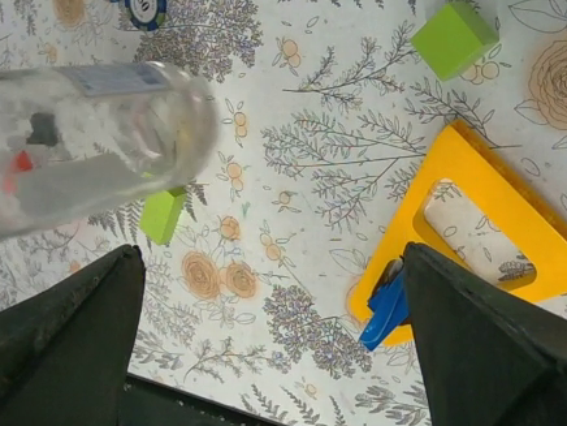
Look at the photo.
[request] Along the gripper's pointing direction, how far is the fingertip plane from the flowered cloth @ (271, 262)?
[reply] ~12.4 centimeters
